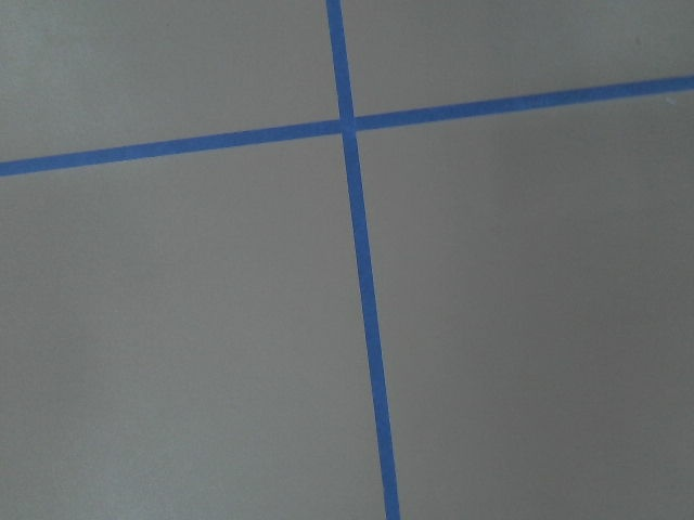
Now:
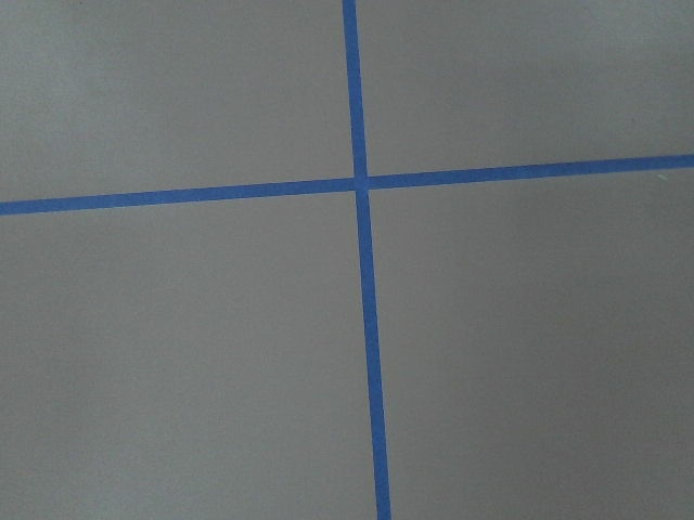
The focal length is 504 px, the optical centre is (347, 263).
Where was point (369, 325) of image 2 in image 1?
[363, 276]
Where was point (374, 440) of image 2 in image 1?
[375, 392]
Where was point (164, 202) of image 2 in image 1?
[138, 156]
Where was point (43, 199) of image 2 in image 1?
[10, 161]
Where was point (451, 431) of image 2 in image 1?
[453, 380]
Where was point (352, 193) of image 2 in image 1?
[339, 136]
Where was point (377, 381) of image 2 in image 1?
[375, 333]
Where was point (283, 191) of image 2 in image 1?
[264, 138]
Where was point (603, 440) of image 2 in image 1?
[610, 380]
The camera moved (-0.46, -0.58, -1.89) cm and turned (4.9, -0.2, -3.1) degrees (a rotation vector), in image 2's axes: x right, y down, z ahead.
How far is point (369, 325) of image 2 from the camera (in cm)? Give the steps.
Same point in image 1: (363, 276)
Lens distortion: small
Corrected for the turn = (363, 276) rotated by (-4.9, 0.2, 3.1) degrees = (363, 320)
Shift in x = 363 − 369 = -6 px, too small to triangulate
Depth by eye ≈ 36.7 cm
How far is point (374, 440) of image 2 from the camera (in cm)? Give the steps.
Same point in image 1: (375, 392)
Lens distortion: small
Corrected for the turn = (375, 392) rotated by (-4.9, 0.2, 3.1) degrees = (369, 441)
Shift in x = 369 − 374 = -5 px, too small to triangulate
Depth by eye ≈ 36.2 cm
